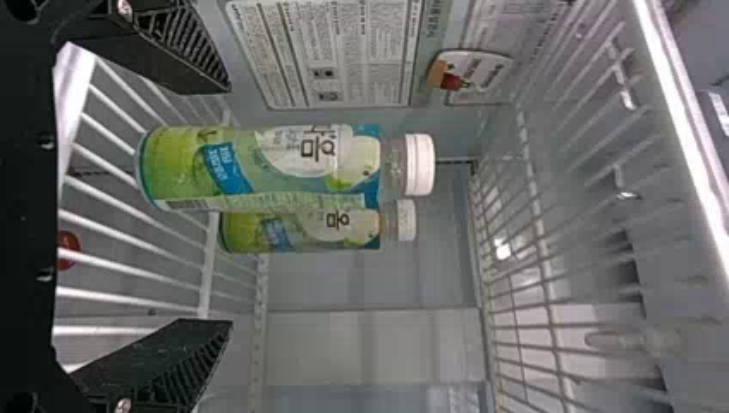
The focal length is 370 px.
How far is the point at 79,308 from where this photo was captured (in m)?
0.476

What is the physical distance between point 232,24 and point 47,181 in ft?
0.787

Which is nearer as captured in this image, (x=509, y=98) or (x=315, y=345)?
(x=509, y=98)

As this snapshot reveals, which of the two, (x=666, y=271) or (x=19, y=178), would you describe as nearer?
(x=19, y=178)

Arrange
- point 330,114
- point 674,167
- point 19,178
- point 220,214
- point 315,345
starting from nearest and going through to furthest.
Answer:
point 19,178 < point 674,167 < point 220,214 < point 330,114 < point 315,345

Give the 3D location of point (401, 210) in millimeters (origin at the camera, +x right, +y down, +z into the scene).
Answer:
(29, 5, 343)

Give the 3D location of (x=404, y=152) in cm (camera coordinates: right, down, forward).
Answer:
(2.2, -3.3, 23.5)

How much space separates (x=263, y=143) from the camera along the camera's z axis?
22.5 cm

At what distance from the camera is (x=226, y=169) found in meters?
0.224

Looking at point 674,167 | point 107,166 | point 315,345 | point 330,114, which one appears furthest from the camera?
point 315,345

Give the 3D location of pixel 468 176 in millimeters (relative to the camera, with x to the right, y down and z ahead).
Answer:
(135, -39, 513)

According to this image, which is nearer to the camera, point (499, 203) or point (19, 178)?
point (19, 178)

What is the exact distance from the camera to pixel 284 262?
1.651ft

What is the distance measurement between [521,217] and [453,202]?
0.533 feet

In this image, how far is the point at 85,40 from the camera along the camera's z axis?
0.403 ft

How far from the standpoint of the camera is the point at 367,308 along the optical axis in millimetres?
481

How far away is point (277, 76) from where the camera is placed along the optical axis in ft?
1.102

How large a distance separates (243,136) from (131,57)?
0.301 ft

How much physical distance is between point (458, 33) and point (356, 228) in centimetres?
17.9

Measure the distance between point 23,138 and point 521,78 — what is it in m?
0.351

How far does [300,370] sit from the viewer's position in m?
0.443

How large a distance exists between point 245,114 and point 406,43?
0.187 m

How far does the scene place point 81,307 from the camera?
0.477m
